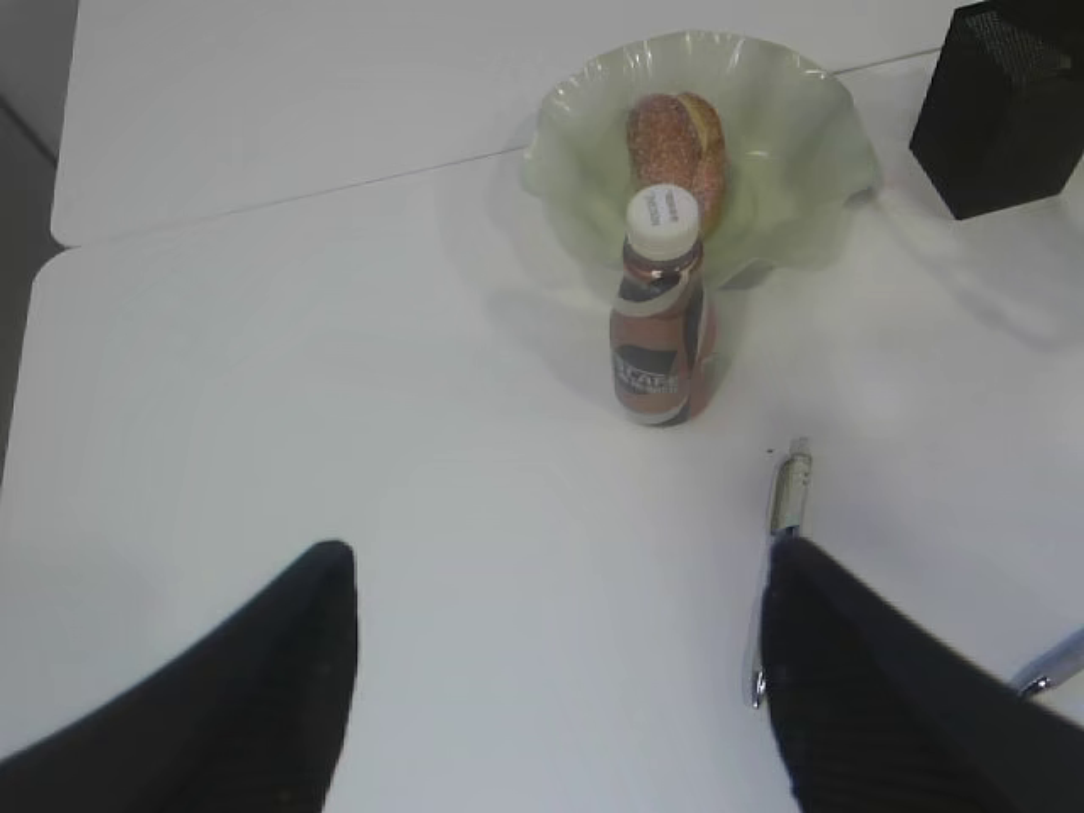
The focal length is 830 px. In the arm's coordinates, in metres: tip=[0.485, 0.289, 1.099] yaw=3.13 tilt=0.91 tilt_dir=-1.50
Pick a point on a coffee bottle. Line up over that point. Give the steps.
Coffee bottle: at (664, 322)
Going straight down, the gripper lands at: (612, 795)
Error right in the image ≈ 0.034 m
Error up in the image ≈ 0.195 m
Image right, in the arm's axes = (cos(yaw), sin(yaw)) = (cos(3.13), sin(3.13)) = (-1.000, 0.012)
Image up, in the arm's axes = (-sin(yaw), cos(yaw)) = (-0.012, -1.000)
Move = error right × image right + error up × image up = 0.034 × (-1.000, 0.012) + 0.195 × (-0.012, -1.000) = (-0.036, -0.195) m
New position = tip + move = (0.485, 0.289) + (-0.036, -0.195) = (0.449, 0.094) m
Length of the move = √((-0.036)² + (-0.195)²) = 0.198 m
Lined up before moving (within 0.02 m)? 0.198 ≥ 0.02, so no
